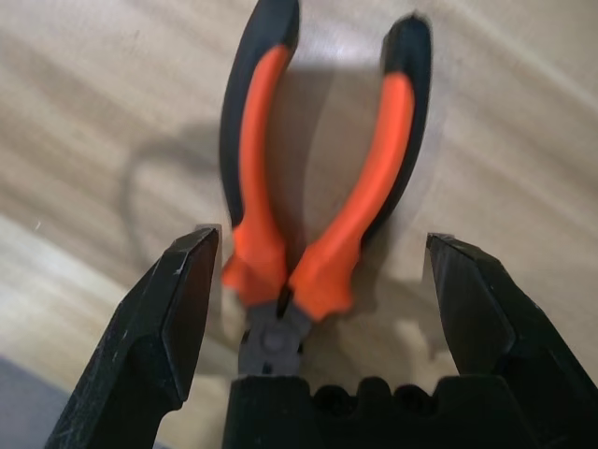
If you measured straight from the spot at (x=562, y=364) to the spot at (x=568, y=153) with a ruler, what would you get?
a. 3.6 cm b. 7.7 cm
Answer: b. 7.7 cm
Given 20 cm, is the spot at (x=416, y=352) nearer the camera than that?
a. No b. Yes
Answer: b. Yes
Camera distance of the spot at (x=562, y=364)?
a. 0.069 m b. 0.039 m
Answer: a. 0.069 m
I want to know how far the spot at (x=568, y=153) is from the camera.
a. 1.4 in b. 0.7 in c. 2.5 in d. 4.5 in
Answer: d. 4.5 in
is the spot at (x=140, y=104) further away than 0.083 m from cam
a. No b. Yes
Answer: b. Yes
